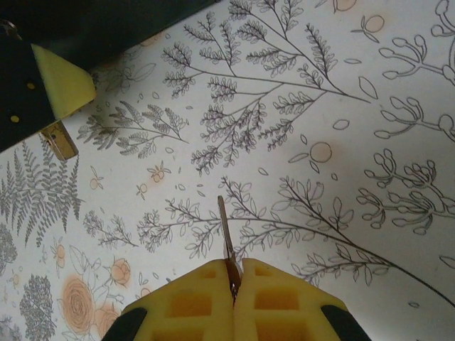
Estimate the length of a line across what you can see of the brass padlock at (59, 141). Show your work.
Actual size ≈ 1.3 cm
Edge pixels: (51, 147), (70, 136)
Size in the image = √((70 − 51)² + (147 − 136)²) = 22 px
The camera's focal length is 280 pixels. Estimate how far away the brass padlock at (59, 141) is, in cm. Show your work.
Distance = focal length × actual size / size in the image = 280 × 1.3 / 22 = 16.5 cm
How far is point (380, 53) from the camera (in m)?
0.108
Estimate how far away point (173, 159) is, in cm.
16.1
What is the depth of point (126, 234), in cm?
17.8
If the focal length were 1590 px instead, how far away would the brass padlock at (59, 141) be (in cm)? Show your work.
Distance = focal length × actual size / size in the image = 1590 × 1.3 / 22 = 94.0 cm
